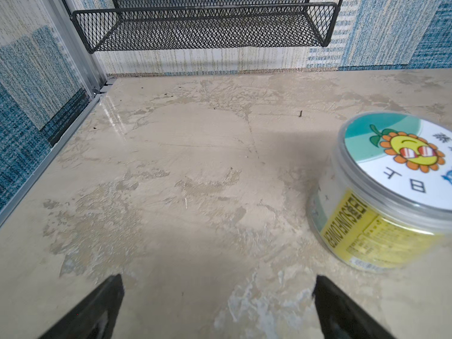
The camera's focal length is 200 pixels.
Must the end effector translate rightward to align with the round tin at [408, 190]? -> yes
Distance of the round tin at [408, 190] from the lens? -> 10.6cm
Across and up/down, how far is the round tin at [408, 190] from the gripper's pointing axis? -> 10.2cm right / 2.3cm up
